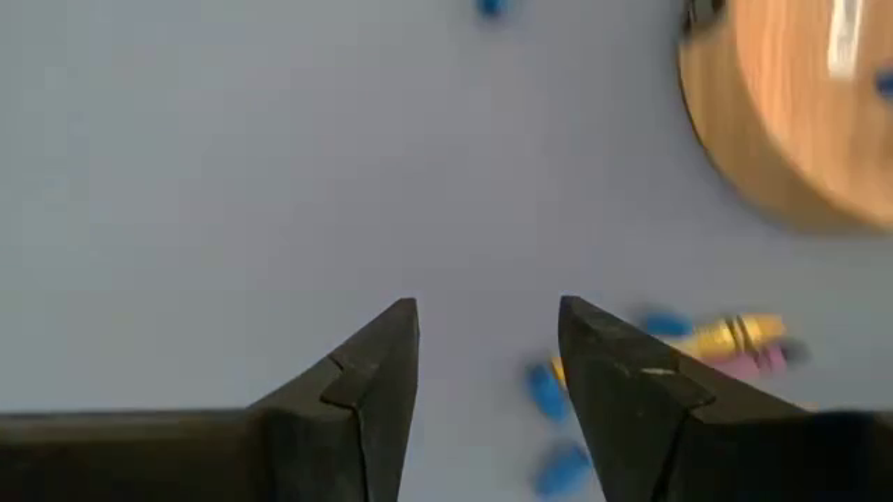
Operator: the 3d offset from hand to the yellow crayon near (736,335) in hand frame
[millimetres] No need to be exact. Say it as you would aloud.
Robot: one hundred millimetres right / thirty-five millimetres down / fifty-four millimetres forward
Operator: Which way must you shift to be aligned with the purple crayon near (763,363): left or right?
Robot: right
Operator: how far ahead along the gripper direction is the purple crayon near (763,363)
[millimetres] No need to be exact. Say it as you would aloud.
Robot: fifty-two millimetres
